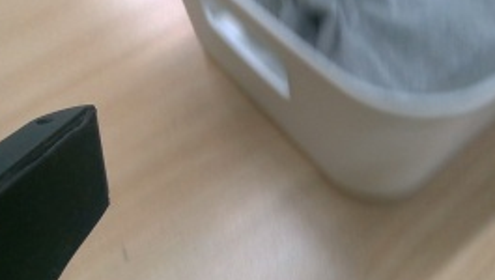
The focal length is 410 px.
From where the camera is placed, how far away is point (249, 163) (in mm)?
229

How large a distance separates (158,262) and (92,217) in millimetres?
133

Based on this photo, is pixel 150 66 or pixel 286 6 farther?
pixel 150 66

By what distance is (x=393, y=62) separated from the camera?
0.203 metres

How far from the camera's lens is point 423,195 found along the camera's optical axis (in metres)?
0.205

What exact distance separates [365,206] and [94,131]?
15.8cm

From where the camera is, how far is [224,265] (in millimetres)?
202

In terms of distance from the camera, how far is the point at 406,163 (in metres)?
0.163

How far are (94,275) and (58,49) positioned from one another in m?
0.168

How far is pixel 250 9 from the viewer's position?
0.153m

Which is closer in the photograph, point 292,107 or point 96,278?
point 292,107

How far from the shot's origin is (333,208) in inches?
8.22

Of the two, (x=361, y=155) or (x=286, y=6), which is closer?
(x=361, y=155)

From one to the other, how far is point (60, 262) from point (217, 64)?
207 millimetres

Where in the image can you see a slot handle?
(247, 45)

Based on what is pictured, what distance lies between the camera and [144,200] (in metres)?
0.226

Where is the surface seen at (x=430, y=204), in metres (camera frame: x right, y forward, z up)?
(0.094, 0.202, -0.033)

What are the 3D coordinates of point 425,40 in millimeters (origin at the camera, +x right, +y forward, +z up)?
(94, 205, 53)

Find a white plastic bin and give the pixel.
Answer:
[368,133]
